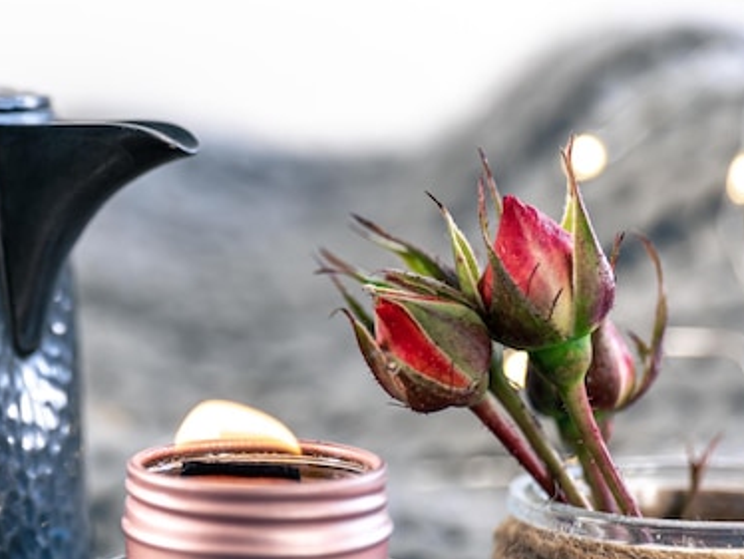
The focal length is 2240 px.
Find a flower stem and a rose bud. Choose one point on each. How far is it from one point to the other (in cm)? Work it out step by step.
Flower stem: pixel (536, 436), depth ≈ 47.2 cm
Rose bud: pixel (544, 273), depth ≈ 44.3 cm
Difference across the image ≈ 3.5 cm
Depth difference = 47.2 − 44.3 = 2.9 cm
Total distance = √(difference across the image² + depth difference²) = √(3.5² + 2.9²) = 4.5 cm
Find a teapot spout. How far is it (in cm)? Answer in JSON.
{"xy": [62, 195], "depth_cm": 50.7}
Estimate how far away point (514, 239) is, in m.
0.44
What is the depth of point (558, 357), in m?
0.46
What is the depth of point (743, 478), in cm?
51.9
